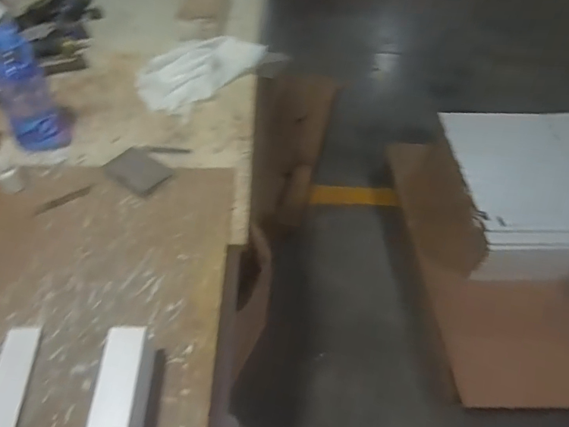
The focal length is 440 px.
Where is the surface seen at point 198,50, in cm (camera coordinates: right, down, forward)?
(-19.8, -37.4, 98.9)

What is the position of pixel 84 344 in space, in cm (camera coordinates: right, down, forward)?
(-26.1, 17.1, 56.1)

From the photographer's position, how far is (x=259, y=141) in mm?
2203

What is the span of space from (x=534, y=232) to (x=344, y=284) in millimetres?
655

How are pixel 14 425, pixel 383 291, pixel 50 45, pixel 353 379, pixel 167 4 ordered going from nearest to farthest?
pixel 14 425 → pixel 50 45 → pixel 167 4 → pixel 353 379 → pixel 383 291

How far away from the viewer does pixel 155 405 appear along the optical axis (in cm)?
51.3

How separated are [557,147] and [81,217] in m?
1.728

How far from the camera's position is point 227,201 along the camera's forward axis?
0.743 meters

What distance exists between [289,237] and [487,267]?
2.294 ft

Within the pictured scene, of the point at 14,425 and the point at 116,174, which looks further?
the point at 116,174

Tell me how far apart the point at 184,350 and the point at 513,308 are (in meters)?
1.287

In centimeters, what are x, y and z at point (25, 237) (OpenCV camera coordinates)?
(-41.1, 3.7, 67.4)

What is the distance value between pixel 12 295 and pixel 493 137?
1690 millimetres

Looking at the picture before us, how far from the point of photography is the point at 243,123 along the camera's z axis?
897 millimetres

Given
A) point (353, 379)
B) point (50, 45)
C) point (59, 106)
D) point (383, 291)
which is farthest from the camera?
point (383, 291)

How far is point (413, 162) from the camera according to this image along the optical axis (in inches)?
83.43

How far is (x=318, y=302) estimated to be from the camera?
1610 millimetres

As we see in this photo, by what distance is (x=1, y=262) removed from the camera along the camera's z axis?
64.1cm

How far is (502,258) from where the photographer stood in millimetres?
1473

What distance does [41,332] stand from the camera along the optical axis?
0.562m

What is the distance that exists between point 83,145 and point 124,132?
84mm

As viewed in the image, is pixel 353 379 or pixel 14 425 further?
pixel 353 379

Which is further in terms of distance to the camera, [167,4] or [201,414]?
[167,4]
